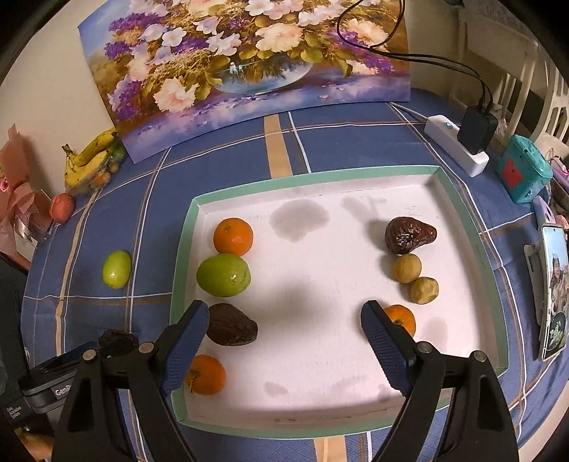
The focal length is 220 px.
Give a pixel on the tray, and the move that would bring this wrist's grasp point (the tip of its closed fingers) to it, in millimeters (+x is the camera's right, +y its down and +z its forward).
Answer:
(462,227), offset (185, -53, 40)

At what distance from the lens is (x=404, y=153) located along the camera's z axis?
0.244 m

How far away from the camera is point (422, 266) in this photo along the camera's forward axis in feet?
0.569

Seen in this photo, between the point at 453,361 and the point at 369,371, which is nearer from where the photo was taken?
the point at 453,361

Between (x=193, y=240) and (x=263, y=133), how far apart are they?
0.199m

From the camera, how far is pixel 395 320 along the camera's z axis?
134 millimetres

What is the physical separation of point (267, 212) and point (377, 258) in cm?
12.1

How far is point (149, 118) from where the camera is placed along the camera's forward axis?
0.983 ft

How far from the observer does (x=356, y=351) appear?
153 millimetres

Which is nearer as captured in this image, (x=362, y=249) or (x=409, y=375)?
(x=409, y=375)

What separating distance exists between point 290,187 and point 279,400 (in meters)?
0.201

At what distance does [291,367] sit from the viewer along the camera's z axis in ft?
0.510

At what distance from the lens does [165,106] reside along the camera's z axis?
0.953 ft

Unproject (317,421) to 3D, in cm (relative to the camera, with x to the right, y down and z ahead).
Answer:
(2.7, 14.1, 13.0)

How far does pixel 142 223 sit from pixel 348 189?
275 mm

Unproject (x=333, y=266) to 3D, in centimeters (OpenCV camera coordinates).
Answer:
(4.4, 2.0, 19.1)

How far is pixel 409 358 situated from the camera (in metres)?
0.062

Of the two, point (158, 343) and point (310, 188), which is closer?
point (158, 343)
